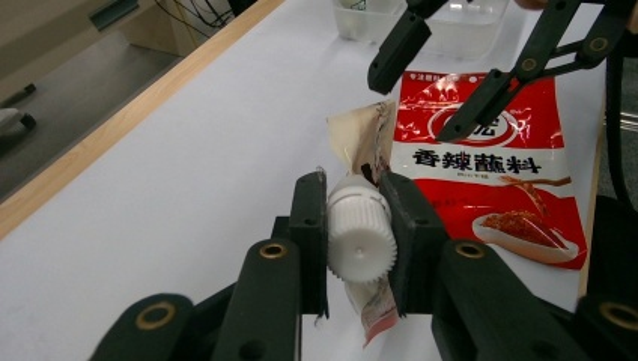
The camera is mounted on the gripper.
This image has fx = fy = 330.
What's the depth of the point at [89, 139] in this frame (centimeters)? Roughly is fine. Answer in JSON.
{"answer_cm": 46}

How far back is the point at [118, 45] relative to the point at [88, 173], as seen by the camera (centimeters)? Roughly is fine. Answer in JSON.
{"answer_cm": 151}

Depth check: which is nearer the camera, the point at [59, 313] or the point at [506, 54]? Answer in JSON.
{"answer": "point at [59, 313]"}

